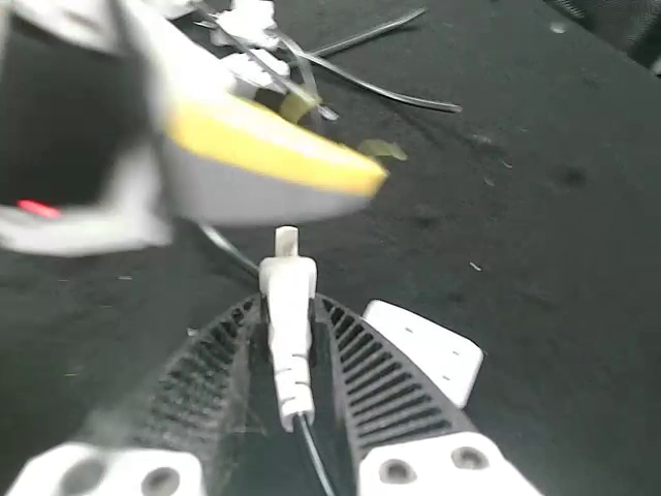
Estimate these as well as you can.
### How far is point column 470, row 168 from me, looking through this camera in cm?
27.6 cm

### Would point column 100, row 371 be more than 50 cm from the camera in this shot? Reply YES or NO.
NO

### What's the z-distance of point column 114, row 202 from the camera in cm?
10.0 cm

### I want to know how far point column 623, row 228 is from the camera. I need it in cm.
26.8 cm

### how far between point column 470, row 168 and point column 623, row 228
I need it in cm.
9.2 cm

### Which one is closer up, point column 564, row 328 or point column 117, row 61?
point column 117, row 61

